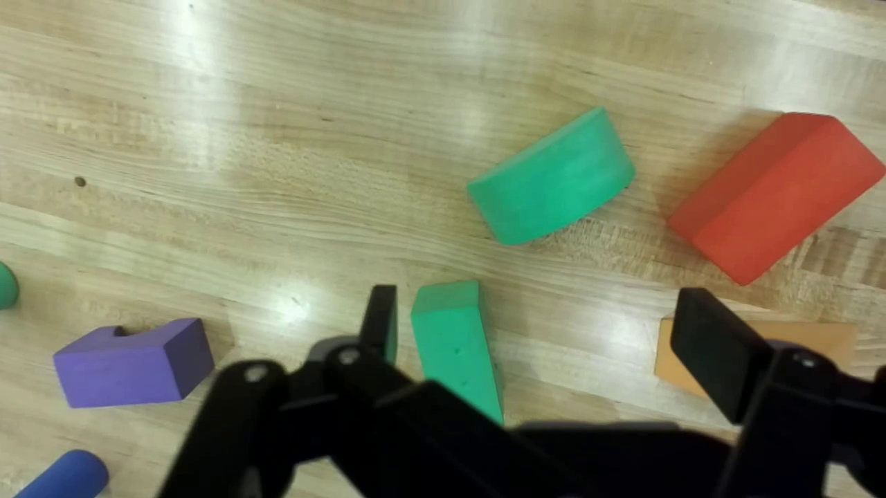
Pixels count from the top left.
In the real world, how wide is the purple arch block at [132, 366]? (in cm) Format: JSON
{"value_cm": 4.1}
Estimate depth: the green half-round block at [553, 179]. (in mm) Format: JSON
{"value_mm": 231}
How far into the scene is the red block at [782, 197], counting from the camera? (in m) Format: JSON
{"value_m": 0.224}
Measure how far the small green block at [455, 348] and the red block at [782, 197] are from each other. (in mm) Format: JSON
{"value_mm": 167}
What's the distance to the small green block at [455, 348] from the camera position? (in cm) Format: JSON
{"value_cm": 26.7}
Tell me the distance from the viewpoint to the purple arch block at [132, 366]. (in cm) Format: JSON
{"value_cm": 29.1}
